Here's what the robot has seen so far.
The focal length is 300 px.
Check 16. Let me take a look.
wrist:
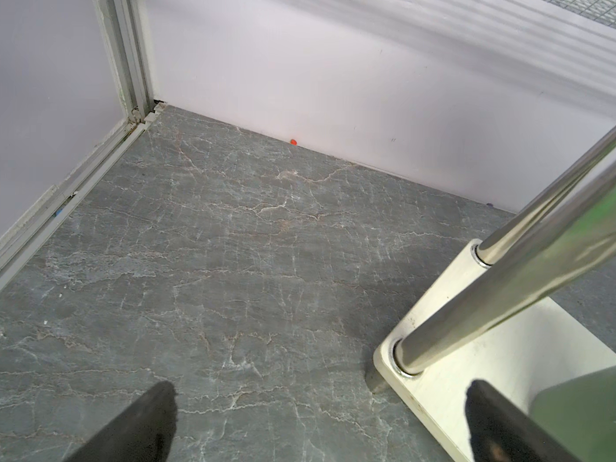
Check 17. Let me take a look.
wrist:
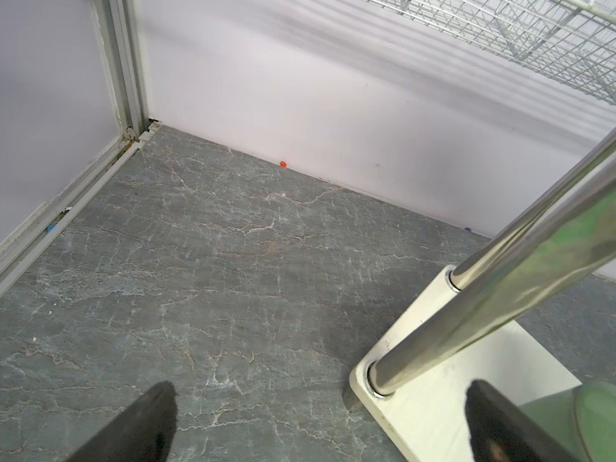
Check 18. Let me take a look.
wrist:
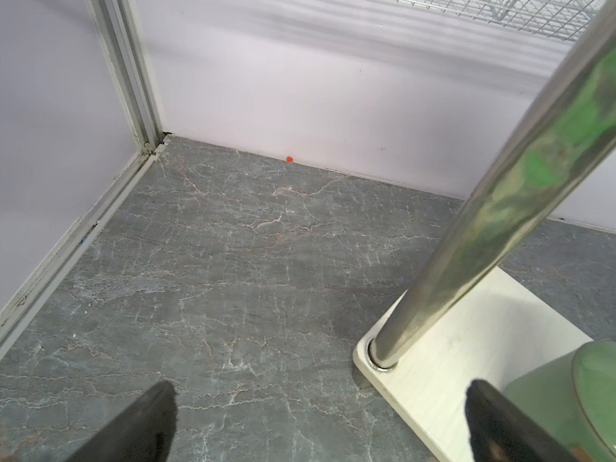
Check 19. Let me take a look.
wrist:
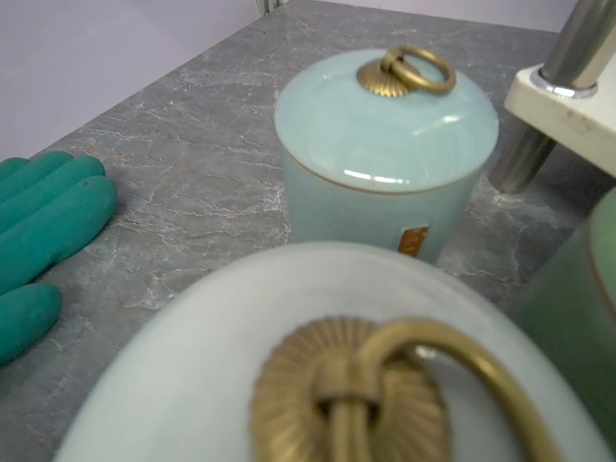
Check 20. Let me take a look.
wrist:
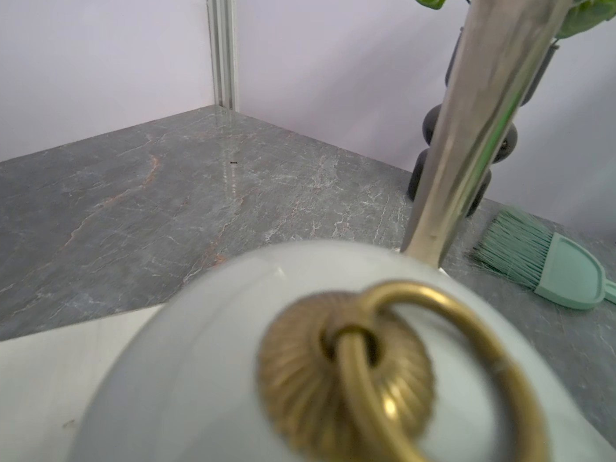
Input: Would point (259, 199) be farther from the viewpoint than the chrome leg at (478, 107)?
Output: yes
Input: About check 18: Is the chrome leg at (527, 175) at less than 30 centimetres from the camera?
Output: yes
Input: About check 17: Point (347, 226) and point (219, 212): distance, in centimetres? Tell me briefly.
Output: Point (347, 226) and point (219, 212) are 18.5 centimetres apart.
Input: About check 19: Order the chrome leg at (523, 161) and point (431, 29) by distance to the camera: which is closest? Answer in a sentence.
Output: Looking at the chrome leg at (523, 161) and point (431, 29), what sits nearer the lens is the chrome leg at (523, 161).
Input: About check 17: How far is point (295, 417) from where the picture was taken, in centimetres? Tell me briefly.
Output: The z-distance from the camera to point (295, 417) is 27.8 centimetres.
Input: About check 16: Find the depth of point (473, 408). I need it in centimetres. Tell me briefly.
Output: Point (473, 408) is at a depth of 8.9 centimetres.
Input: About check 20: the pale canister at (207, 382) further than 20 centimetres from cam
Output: no
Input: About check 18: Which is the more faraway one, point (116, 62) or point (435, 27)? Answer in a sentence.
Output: Looking at point (116, 62) and point (435, 27), the one further back is point (116, 62).
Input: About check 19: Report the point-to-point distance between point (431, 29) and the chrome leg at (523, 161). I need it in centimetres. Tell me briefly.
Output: Point (431, 29) and the chrome leg at (523, 161) are 28.3 centimetres apart.
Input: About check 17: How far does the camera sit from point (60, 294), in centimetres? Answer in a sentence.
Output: Relative to the camera, point (60, 294) sits at a depth of 28.9 centimetres.
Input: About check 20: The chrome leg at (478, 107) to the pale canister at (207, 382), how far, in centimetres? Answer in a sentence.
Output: The distance from the chrome leg at (478, 107) to the pale canister at (207, 382) is 14.2 centimetres.
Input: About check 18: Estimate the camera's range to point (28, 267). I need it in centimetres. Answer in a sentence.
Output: Relative to the camera, point (28, 267) sits at a depth of 36.3 centimetres.
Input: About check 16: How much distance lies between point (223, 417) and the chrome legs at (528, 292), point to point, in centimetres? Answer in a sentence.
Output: The chrome legs at (528, 292) lie at a distance from point (223, 417) of about 23.2 centimetres.
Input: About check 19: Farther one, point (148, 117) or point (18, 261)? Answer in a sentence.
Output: Between point (148, 117) and point (18, 261), the one lying at greater depth is point (148, 117).
